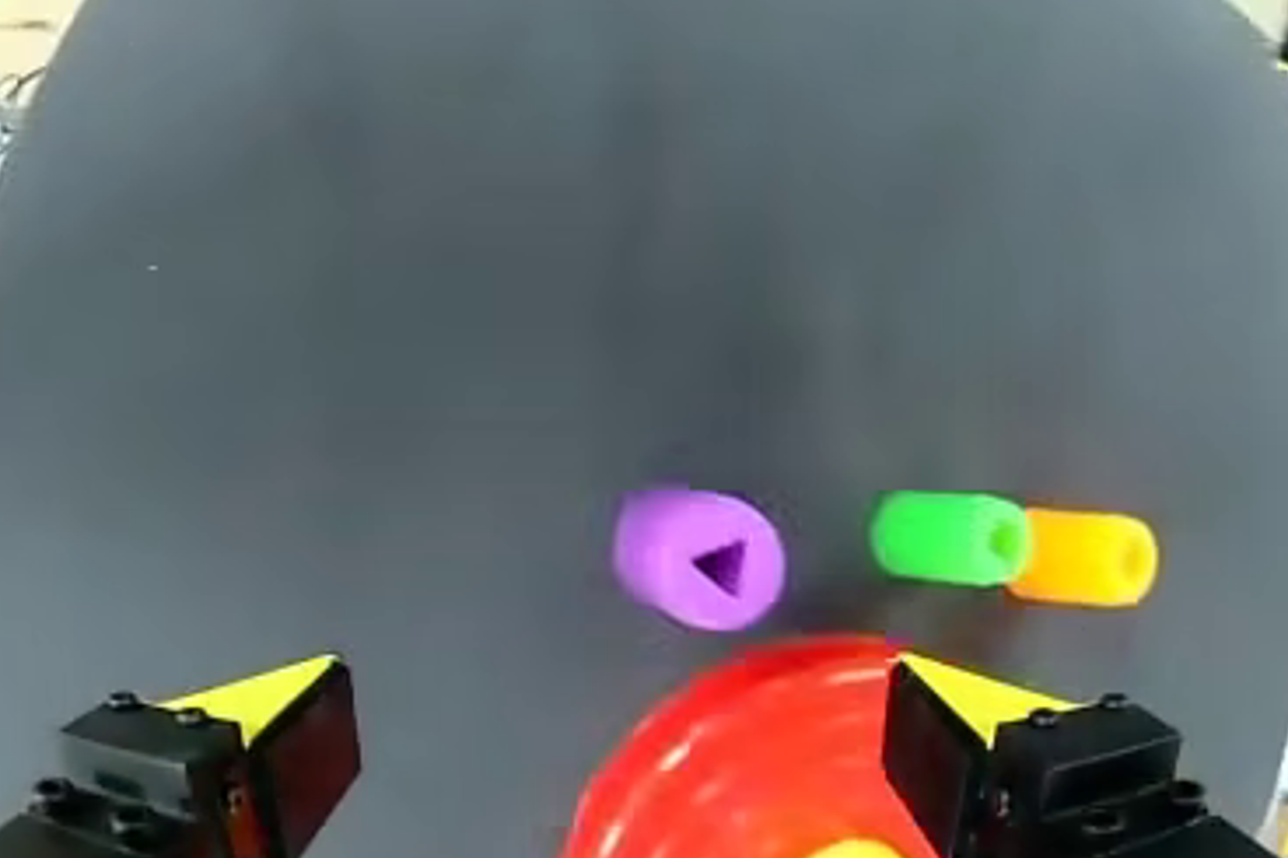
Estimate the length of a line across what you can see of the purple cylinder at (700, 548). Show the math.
Real size ≈ 3.1 cm
Edge pixels: (700, 492), (700, 628)
Apparent size = 628 - 492 = 136 px
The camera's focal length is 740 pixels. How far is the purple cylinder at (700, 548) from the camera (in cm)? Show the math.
Distance = focal length · real size / apparent size = 740 · 3.1 / 136 = 16.9 cm
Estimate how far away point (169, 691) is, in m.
0.183
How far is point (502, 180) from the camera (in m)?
0.221
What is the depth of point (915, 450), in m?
0.235
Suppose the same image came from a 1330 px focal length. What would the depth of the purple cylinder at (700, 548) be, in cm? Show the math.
Distance = focal length · real size / apparent size = 1330 · 3.1 / 136 = 30.3 cm
